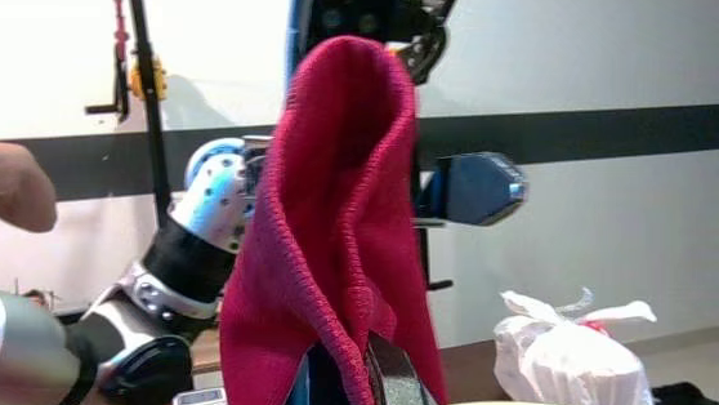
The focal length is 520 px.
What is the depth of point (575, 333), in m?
0.66
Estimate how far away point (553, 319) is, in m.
0.68
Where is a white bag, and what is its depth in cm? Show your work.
Pixel: (571, 364)
Opposite edges: (496, 352), (642, 364)
Apparent size = sqrt((642 - 496)^2 + (364 - 352)^2) = 146 px
Real size ≈ 18.9 cm
Distance = focal length * real size / apparent size = 520 * 18.9 / 146 = 67.3 cm
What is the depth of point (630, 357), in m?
0.63
